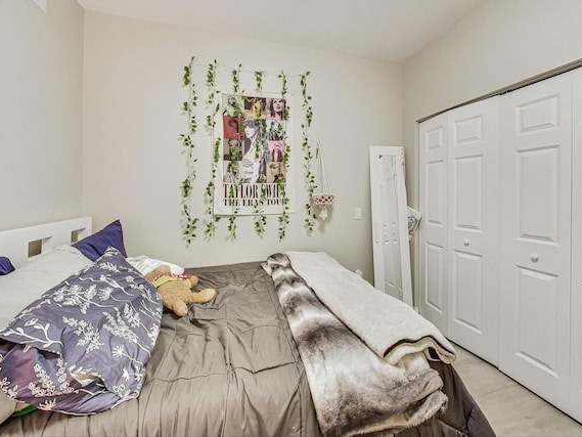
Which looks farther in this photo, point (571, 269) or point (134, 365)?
point (571, 269)

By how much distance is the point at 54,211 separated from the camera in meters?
1.74

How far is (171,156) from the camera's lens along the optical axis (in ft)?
7.28

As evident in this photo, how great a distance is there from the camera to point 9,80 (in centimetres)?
136

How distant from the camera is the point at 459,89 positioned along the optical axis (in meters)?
2.15

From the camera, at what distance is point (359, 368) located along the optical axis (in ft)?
3.04

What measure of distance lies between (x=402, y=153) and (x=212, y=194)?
6.32ft

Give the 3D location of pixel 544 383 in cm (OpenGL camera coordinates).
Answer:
(156, -101, -164)

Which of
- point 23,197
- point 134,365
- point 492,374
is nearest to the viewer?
point 134,365

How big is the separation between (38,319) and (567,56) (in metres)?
2.64

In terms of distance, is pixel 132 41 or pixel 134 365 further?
pixel 132 41

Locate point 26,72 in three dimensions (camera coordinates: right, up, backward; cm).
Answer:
(-145, 80, -147)

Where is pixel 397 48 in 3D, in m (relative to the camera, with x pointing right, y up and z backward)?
(1.00, 1.60, -2.52)

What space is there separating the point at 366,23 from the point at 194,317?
248cm

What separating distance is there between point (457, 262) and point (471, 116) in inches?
46.2

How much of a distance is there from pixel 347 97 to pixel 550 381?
103 inches

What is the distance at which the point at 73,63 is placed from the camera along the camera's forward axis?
191cm

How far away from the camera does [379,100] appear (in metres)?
2.74

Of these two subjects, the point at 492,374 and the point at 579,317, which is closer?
the point at 579,317

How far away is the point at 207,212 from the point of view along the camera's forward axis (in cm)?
231

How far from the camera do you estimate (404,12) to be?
2033mm

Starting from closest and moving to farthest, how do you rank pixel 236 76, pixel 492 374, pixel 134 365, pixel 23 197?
pixel 134 365 → pixel 23 197 → pixel 492 374 → pixel 236 76

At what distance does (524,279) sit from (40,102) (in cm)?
321
